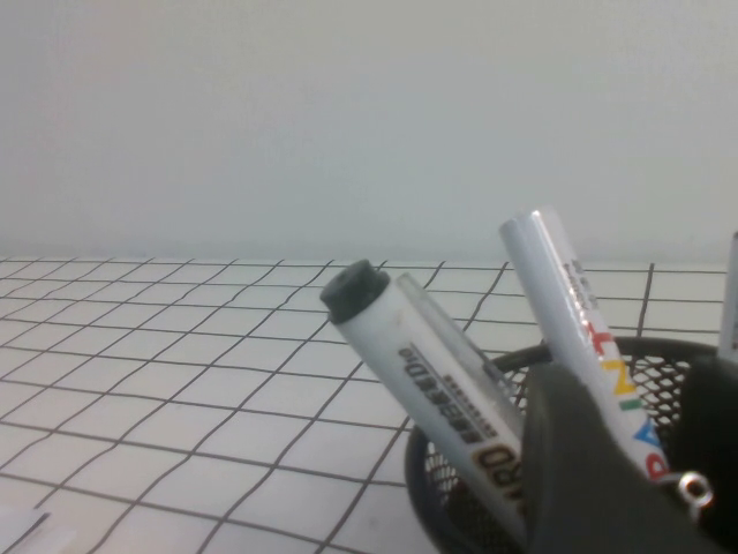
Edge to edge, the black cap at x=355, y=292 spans 1.3 cm.
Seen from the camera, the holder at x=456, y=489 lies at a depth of 15.9 cm.
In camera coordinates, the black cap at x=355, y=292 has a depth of 14.0 cm.
